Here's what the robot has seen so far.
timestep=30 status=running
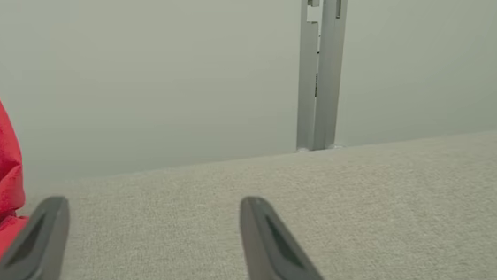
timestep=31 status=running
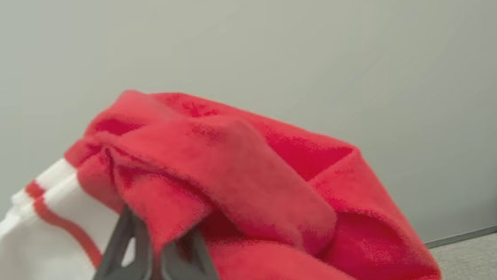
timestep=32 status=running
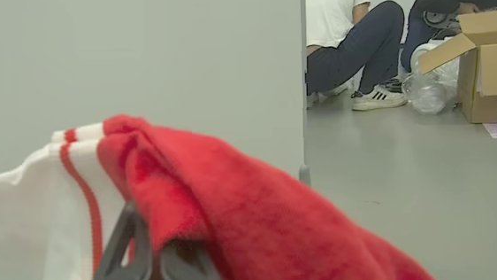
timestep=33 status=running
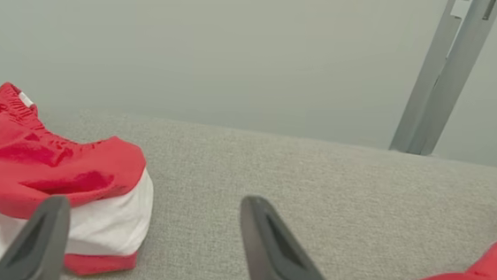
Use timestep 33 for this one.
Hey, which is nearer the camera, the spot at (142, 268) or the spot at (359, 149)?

the spot at (142, 268)

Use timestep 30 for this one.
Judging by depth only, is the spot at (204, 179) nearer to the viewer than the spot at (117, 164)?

yep

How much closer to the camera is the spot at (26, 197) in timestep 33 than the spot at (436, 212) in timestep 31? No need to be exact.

0.48 m

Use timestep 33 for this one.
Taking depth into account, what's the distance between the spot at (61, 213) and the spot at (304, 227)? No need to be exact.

0.25 m

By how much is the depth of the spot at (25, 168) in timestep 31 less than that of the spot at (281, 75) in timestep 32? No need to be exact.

0.64 m

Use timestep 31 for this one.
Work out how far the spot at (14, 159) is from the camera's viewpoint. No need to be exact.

0.53 m

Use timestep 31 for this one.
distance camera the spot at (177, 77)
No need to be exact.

0.52 m

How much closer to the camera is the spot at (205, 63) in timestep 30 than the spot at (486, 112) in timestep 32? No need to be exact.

1.69 m

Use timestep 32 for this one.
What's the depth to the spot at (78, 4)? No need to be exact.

0.66 m

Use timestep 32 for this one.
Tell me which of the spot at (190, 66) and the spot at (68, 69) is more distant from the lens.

the spot at (190, 66)

